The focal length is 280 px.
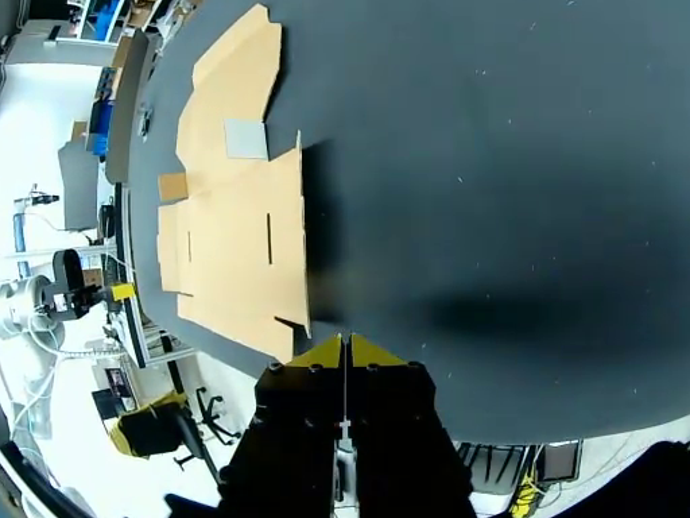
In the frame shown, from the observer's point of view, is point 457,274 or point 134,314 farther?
point 134,314

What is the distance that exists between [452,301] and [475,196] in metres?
0.06

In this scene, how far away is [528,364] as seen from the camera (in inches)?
4.98

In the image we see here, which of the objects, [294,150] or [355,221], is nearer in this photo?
[355,221]

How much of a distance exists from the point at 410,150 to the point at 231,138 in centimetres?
14.3

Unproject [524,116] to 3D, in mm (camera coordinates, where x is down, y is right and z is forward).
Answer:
(-73, 95, 113)

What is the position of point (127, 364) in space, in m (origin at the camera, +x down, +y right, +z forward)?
(1.084, -2.118, 2.032)

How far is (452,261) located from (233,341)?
0.27 meters

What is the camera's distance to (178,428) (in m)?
1.88

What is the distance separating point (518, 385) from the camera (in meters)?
0.13

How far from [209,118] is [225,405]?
254.6 centimetres

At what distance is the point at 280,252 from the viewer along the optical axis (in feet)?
0.77

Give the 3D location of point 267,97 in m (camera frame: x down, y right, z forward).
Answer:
(-0.147, -0.072, 0.225)

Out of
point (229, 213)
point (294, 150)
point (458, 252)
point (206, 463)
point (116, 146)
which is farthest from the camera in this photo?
point (206, 463)

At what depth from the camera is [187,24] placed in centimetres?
39.9

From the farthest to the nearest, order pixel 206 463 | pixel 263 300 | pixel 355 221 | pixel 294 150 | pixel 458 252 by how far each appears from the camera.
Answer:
pixel 206 463 > pixel 263 300 > pixel 294 150 > pixel 355 221 > pixel 458 252

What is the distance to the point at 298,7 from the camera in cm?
19.9

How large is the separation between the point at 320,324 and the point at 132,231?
2.432 ft

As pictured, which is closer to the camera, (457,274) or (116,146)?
(457,274)

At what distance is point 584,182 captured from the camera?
10.0 centimetres

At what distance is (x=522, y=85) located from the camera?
0.360ft

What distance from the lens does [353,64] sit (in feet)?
0.56
